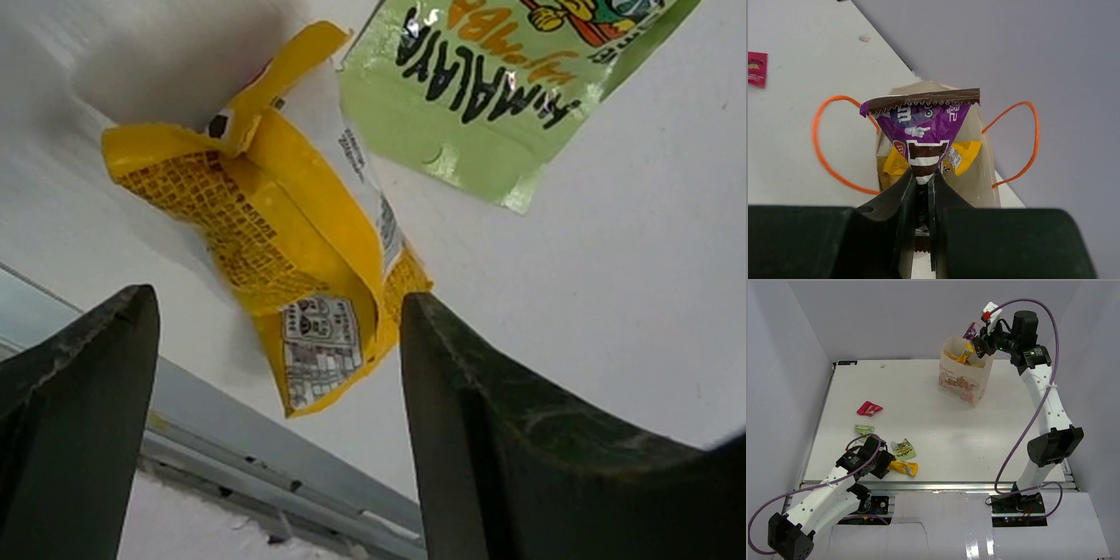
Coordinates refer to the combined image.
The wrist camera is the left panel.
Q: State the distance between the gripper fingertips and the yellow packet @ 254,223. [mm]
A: roughly 15 mm
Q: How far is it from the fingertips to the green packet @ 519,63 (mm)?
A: roughly 99 mm
